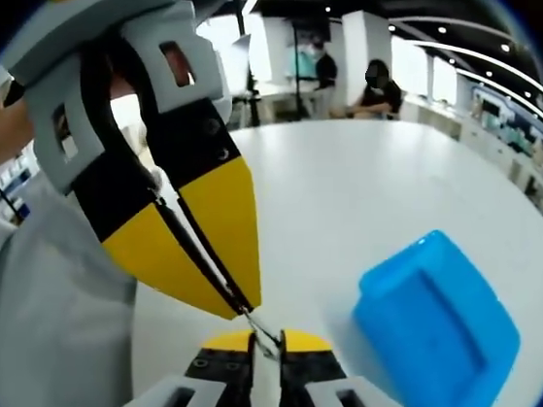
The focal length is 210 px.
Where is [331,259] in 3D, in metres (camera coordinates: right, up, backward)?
(0.067, -0.062, -0.216)

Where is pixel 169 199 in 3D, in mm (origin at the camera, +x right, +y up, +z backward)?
(-188, 11, -348)

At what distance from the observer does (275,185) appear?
35.3 centimetres

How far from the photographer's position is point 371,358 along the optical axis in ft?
0.40

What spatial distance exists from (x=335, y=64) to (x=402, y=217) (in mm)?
2300

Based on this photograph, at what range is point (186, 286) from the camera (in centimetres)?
5.7

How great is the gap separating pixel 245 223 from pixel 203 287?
0.03m

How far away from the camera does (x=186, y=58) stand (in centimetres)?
5.4

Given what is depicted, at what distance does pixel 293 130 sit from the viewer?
61.7 cm

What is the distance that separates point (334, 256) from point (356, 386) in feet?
0.60

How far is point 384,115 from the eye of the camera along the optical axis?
1.65 metres

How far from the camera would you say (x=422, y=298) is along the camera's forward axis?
0.508ft

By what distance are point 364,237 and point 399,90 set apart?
80.87 inches

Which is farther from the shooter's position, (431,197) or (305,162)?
(305,162)

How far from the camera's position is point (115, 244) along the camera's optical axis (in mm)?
49

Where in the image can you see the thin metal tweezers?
(255, 327)

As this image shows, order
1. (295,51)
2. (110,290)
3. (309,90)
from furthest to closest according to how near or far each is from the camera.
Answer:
(309,90) > (295,51) > (110,290)

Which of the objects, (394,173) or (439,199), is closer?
(439,199)
